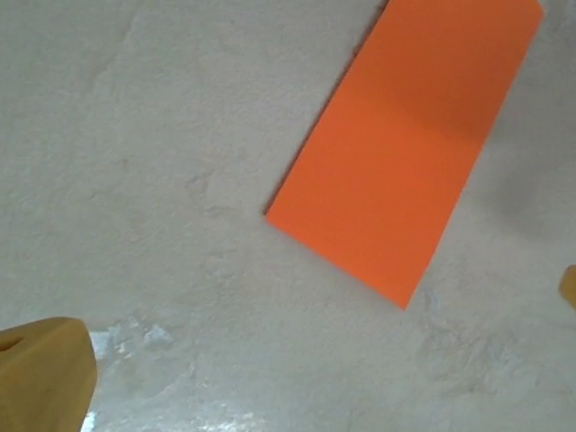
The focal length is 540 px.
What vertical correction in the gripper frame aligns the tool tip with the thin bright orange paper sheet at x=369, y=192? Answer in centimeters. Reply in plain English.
Move 6.1 centimeters down.
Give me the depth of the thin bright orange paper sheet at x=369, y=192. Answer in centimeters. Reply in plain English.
Maybe 25.2 centimeters.
